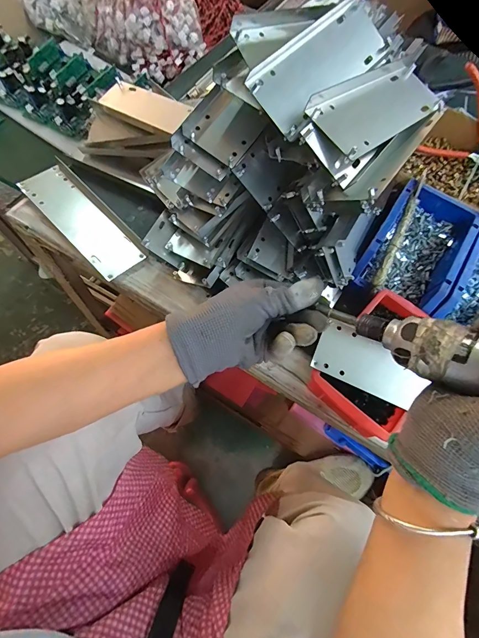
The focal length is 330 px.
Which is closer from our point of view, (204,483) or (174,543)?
(174,543)

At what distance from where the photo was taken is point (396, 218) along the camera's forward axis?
0.401 meters

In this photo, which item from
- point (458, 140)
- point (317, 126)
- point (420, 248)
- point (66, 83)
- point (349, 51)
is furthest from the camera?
point (66, 83)

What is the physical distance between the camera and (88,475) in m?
0.360

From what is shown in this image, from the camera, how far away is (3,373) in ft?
0.897

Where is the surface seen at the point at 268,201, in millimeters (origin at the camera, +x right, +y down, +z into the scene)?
(33, -133, 376)

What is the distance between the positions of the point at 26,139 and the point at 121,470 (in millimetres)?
571

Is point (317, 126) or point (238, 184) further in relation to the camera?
point (238, 184)

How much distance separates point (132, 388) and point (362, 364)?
225 millimetres

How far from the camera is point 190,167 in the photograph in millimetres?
368

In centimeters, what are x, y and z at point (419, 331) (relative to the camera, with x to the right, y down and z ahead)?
(12.1, 0.8, 22.4)

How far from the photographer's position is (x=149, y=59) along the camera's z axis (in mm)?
644

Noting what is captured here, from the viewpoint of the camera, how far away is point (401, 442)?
0.227 metres

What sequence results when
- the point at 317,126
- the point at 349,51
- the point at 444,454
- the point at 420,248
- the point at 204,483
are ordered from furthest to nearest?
the point at 204,483
the point at 420,248
the point at 349,51
the point at 317,126
the point at 444,454

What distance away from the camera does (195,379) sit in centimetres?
28.4

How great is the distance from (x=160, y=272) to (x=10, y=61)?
1.942 ft

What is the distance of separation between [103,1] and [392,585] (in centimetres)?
95.0

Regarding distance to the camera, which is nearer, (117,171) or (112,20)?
(117,171)

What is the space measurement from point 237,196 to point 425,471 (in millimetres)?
310

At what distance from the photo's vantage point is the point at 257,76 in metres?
0.283

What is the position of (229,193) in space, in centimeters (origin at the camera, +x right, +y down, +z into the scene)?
(-1.1, -13.8, 36.6)

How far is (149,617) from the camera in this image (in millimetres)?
363

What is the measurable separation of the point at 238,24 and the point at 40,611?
60.1cm
